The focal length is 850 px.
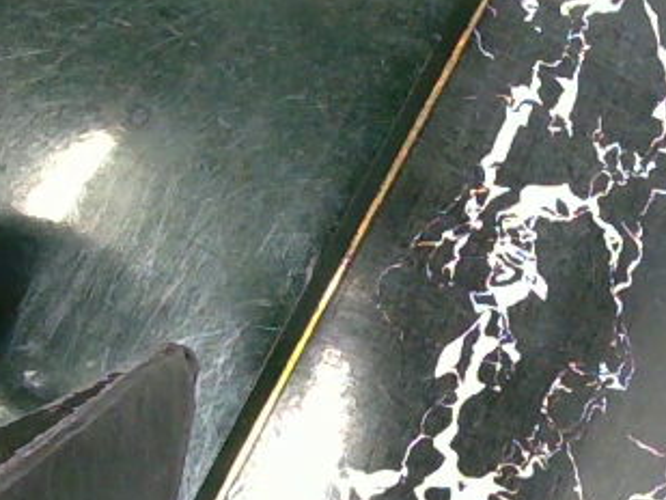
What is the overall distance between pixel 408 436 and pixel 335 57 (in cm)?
14.1

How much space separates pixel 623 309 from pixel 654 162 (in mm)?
57

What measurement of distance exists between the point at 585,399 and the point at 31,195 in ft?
0.703

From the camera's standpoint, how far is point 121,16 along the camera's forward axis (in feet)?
1.041

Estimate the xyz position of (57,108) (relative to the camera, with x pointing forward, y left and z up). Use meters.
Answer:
(0.318, 0.097, 0.050)

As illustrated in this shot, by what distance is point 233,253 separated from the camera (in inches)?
12.30

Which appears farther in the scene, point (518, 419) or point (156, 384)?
point (518, 419)

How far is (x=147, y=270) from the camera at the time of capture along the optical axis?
0.314m

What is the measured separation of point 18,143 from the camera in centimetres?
31.8

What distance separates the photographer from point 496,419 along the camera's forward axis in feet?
1.008

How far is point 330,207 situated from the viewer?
1.019ft

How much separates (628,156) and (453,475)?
0.136 metres

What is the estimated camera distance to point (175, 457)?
0.465 ft

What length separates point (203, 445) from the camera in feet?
1.020

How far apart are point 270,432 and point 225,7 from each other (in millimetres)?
155

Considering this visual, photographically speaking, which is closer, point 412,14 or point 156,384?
point 156,384

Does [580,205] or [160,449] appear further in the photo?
[580,205]

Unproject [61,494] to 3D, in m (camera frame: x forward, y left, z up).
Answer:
(0.102, 0.031, -0.028)

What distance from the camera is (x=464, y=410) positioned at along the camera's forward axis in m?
0.308

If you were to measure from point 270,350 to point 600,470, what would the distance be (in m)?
0.130

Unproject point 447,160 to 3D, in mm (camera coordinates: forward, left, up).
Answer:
(311, -43, 33)
